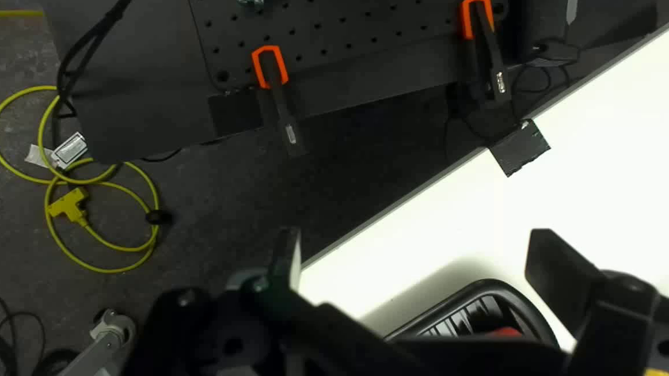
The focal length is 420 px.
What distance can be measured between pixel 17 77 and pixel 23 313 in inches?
27.08

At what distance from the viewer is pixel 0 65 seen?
1.18 m

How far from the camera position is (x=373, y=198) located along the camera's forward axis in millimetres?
1289

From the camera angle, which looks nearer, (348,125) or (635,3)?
(635,3)

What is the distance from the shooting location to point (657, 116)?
16.64 inches

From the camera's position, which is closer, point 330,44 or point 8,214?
point 330,44

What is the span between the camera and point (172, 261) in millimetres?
1259

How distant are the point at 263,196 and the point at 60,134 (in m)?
0.60

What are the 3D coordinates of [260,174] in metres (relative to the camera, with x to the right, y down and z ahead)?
(-0.220, -0.041, 1.252)

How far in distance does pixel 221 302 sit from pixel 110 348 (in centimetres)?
126.5

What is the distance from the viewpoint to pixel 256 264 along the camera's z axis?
50.37 inches

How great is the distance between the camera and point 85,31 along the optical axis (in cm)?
40.8

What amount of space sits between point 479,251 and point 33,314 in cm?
136.1

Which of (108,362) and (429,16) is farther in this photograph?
(108,362)

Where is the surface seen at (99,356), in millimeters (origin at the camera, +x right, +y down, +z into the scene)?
(-632, 454, 1130)

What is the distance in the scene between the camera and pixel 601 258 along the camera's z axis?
435mm

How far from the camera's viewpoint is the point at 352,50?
0.43 meters

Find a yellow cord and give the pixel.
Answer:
(69, 204)
